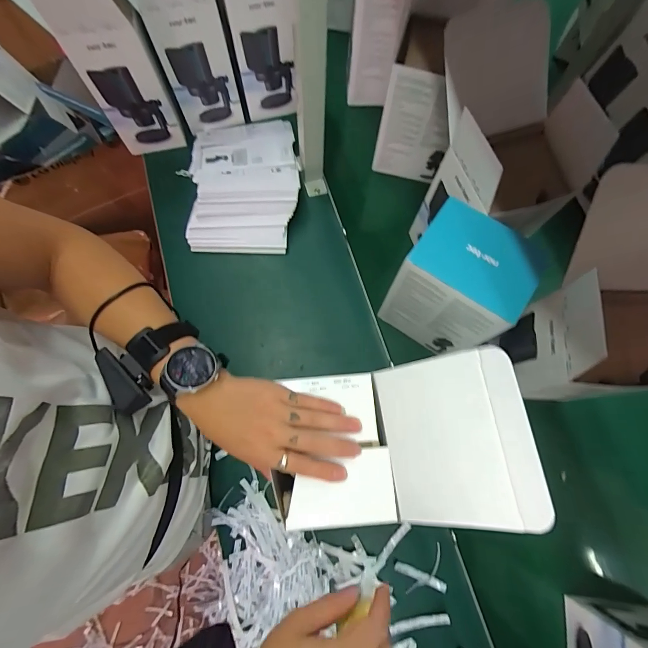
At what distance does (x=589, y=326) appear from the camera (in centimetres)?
37.1

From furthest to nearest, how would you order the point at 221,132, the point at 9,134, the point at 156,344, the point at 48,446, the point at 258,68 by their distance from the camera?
the point at 9,134 > the point at 221,132 > the point at 258,68 > the point at 156,344 > the point at 48,446

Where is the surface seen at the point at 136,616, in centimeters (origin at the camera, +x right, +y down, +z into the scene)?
(-60.7, 94.4, 113.7)

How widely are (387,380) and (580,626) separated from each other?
0.495m

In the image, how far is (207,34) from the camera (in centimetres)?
56.8

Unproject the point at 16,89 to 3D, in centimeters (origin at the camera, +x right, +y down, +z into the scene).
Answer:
(-75.8, -57.7, 86.7)

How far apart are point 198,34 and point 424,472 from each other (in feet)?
2.343

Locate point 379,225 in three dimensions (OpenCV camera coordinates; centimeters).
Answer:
(14.5, -25.7, 92.2)

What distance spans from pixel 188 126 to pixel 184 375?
0.611 m

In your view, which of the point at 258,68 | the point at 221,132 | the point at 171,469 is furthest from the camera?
the point at 221,132

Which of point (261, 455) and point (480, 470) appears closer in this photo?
point (480, 470)

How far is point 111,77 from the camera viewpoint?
0.569m

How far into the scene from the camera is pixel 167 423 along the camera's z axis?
1.288 ft

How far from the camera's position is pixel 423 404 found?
0.348 m

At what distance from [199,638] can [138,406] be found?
0.689ft

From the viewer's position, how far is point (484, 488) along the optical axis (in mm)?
299

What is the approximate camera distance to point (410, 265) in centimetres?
44.0

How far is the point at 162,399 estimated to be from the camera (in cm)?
40.5

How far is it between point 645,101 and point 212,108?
2.420 feet

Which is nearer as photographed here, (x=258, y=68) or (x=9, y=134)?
(x=258, y=68)

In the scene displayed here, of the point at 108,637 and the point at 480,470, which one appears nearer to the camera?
the point at 480,470

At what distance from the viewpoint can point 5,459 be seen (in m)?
0.231

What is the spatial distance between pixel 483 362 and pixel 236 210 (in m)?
0.519
